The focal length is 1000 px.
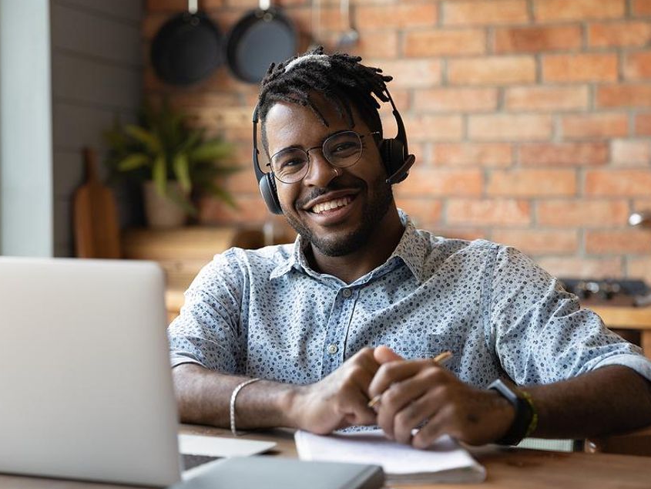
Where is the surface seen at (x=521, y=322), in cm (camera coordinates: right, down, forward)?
(33, 13, 170)

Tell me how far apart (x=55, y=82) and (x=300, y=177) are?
62.4 inches

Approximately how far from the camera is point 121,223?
139 inches

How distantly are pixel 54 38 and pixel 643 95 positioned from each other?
1886 mm

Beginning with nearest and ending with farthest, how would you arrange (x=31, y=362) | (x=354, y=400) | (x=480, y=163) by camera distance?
1. (x=31, y=362)
2. (x=354, y=400)
3. (x=480, y=163)

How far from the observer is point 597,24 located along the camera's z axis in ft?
10.5

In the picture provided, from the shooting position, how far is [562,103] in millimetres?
3260

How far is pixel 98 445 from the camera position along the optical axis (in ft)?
3.69

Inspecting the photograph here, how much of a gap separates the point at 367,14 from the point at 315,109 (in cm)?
169

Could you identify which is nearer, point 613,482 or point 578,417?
point 613,482

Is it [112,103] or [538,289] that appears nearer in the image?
[538,289]

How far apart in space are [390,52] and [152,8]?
905 mm

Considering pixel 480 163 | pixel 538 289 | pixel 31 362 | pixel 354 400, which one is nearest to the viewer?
pixel 31 362

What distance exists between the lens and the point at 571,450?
6.09 ft

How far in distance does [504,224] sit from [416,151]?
0.39m

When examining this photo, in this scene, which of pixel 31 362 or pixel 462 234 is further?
pixel 462 234

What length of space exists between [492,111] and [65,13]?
1.43m

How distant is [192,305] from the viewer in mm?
1857

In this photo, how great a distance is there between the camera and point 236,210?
140 inches

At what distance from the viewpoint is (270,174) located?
6.42 ft

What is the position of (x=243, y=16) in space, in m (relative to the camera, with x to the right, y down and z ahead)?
(-0.29, -0.80, 3.50)

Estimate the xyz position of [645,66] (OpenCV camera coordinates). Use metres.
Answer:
(1.02, -0.57, 3.18)

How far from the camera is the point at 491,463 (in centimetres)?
127
